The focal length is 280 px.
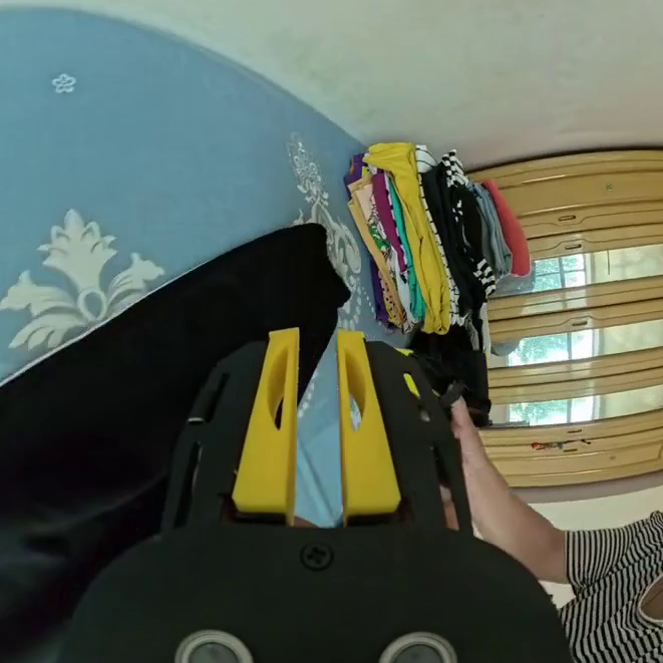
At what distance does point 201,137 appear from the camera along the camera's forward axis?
342 mm

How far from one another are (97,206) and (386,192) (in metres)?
0.669

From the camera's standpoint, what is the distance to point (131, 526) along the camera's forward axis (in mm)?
194

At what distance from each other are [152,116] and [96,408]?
371 mm

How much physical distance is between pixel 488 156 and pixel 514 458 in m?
2.250

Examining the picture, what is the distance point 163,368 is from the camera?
0.259m

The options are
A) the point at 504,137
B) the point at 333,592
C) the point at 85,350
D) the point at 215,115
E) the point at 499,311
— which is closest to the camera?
the point at 333,592

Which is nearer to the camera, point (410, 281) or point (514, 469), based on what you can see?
point (410, 281)

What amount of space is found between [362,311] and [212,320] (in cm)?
48.1

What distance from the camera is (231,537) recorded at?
47mm

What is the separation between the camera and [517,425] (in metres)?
1.880

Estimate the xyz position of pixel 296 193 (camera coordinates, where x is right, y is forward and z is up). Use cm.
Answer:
(-7.0, 54.4, 28.8)

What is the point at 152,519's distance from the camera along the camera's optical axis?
0.701 feet

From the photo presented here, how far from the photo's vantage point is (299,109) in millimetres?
602

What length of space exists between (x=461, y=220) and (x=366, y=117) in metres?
0.513

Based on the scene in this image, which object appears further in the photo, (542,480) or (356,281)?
(542,480)

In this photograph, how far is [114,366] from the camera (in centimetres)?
21.5

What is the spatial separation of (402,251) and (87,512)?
2.638ft

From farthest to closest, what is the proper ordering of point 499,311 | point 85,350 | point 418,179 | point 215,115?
point 499,311, point 418,179, point 215,115, point 85,350

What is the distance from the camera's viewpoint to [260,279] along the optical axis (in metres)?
0.405

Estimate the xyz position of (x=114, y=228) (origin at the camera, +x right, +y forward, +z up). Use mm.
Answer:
(-232, 238, 115)

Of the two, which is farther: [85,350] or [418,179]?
[418,179]

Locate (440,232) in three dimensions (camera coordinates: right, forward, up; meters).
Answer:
(0.285, 0.681, 0.258)
